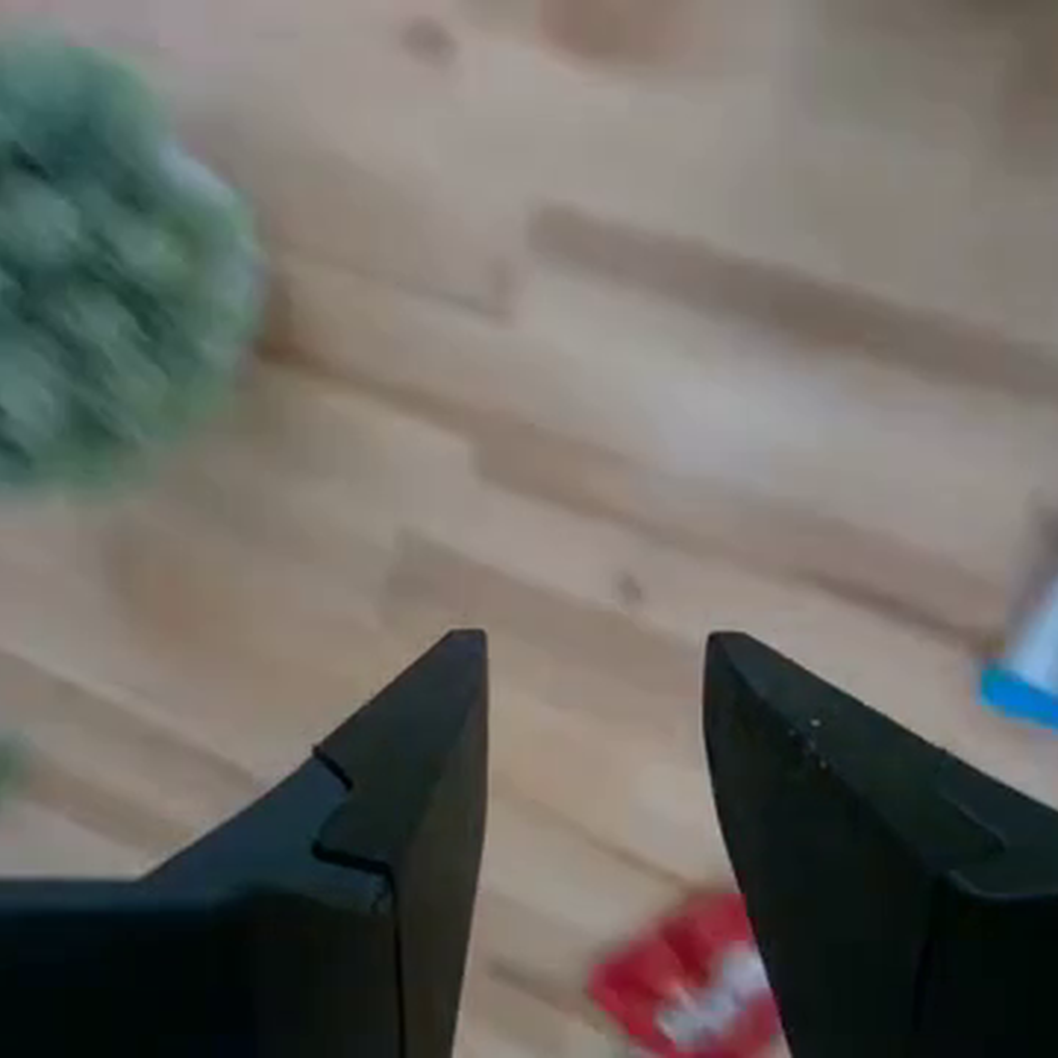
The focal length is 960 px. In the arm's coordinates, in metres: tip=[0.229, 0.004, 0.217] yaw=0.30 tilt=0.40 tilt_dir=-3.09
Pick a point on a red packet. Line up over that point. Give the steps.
Red packet: at (683, 985)
Going straight down, the gripper lands at: (828, 415)
Offset right in the image ≈ -0.035 m
Offset up in the image ≈ -0.226 m
Image right, in the arm's axes = (cos(yaw), sin(yaw)) = (cos(0.30), sin(0.30)) = (0.955, 0.296)
Image up, in the arm's axes = (-sin(yaw), cos(yaw)) = (-0.296, 0.955)
Move = offset right × image right + offset up × image up = -0.035 × (0.955, 0.296) + (-0.226) × (-0.296, 0.955) = (0.033, -0.226) m
New position = tip + move = (0.229, 0.004) + (0.033, -0.226) = (0.262, -0.222) m
Length of the move = √(0.033² + (-0.226)²) = 0.228 m
Lined up before moving (within 0.02 m)? 0.228 ≥ 0.02, so no
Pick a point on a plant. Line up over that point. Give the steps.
Plant: at (16, 295)
Going straight down, the gripper lands at: (828, 415)
Offset right in the image ≈ -0.201 m
Offset up in the image ≈ 0.039 m
Image right, in the arm's axes = (cos(yaw), sin(yaw)) = (cos(0.30), sin(0.30)) = (0.955, 0.296)
Image up, in the arm's axes = (-sin(yaw), cos(yaw)) = (-0.296, 0.955)
Move = offset right × image right + offset up × image up = -0.201 × (0.955, 0.296) + 0.039 × (-0.296, 0.955) = (-0.203, -0.022) m
New position = tip + move = (0.229, 0.004) + (-0.203, -0.022) = (0.026, -0.018) m
Length of the move = √((-0.203)² + (-0.022)²) = 0.204 m
Lined up before moving (within 0.02 m)? 0.204 ≥ 0.02, so no
